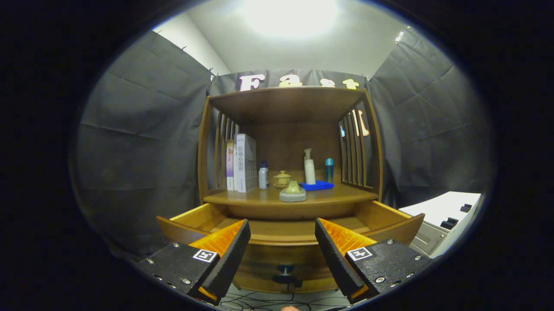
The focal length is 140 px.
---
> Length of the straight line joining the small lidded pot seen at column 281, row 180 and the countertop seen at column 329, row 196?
22.9 cm
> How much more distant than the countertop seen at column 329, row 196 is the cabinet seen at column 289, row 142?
31.4 cm
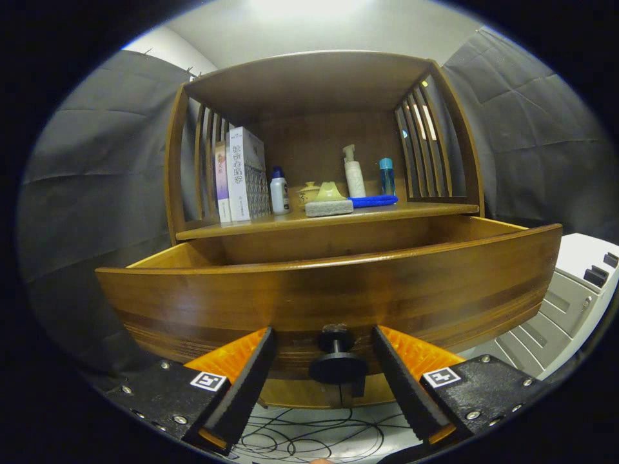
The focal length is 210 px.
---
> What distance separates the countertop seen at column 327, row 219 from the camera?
29.6 cm
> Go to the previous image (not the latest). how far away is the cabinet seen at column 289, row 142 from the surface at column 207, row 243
66.4 cm
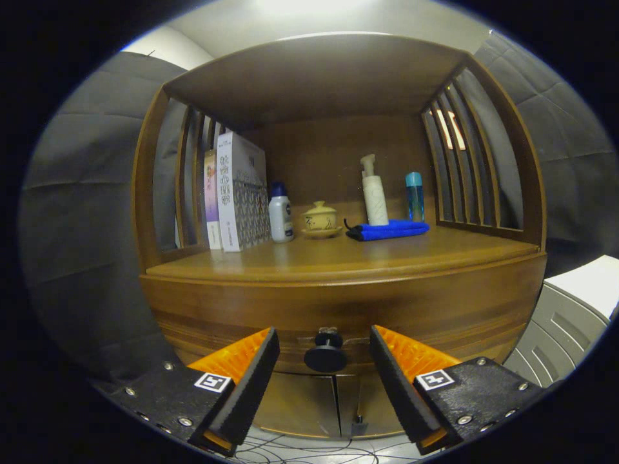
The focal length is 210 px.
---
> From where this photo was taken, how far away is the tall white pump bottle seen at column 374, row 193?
42.2 cm
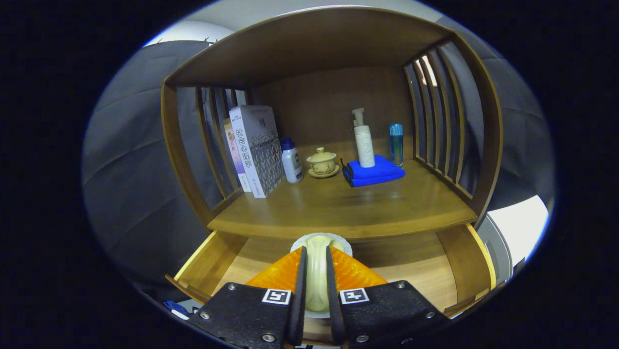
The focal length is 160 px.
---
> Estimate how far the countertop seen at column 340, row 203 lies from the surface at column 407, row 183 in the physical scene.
16.3 cm
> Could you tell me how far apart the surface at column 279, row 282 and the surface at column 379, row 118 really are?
50.6 cm
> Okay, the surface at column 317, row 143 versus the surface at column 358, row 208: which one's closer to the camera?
The surface at column 358, row 208
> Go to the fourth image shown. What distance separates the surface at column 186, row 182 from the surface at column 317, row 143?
39.6 cm
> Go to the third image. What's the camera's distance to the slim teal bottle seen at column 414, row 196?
39.9 cm
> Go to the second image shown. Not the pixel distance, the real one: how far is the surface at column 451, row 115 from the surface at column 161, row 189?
109.5 cm
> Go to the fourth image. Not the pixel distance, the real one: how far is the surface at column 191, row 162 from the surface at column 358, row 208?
88.4 cm
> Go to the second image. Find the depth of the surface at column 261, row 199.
53.2 cm
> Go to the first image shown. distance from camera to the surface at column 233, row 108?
49.7 cm
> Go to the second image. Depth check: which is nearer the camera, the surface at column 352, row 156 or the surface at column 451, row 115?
The surface at column 451, row 115
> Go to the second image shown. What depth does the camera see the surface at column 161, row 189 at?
79.4 cm
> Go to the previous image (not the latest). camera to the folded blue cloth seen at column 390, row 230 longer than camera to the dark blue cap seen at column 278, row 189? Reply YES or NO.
NO
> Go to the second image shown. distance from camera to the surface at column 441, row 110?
91.2 cm
